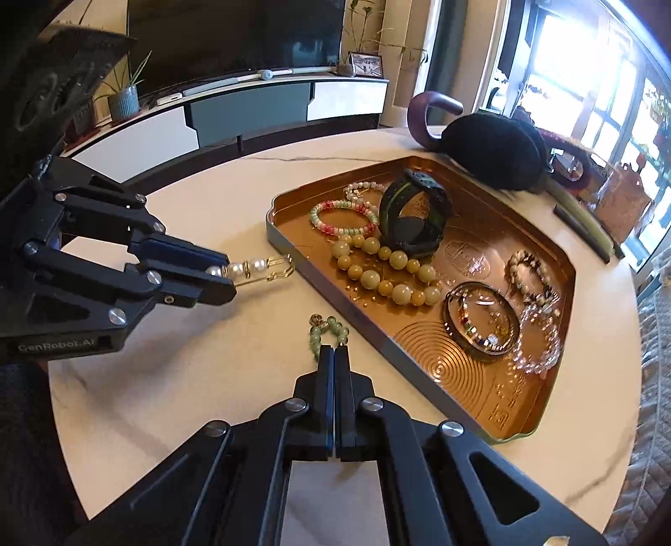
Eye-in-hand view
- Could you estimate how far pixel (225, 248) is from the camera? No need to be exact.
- Approx. 19cm.
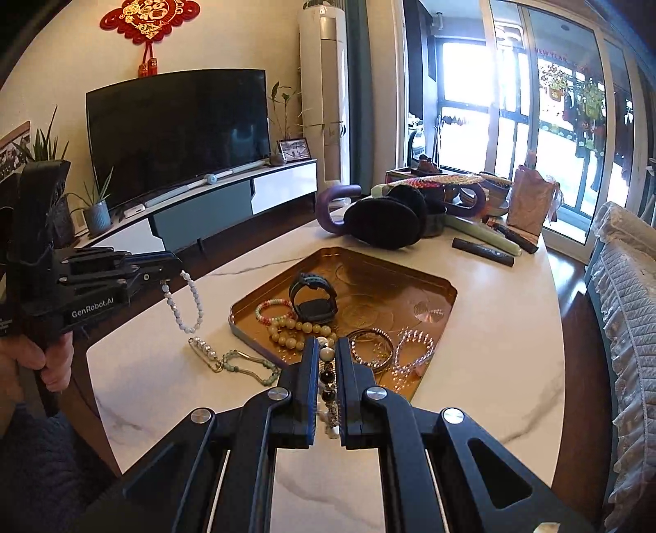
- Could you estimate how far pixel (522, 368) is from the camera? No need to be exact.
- Approx. 23cm.
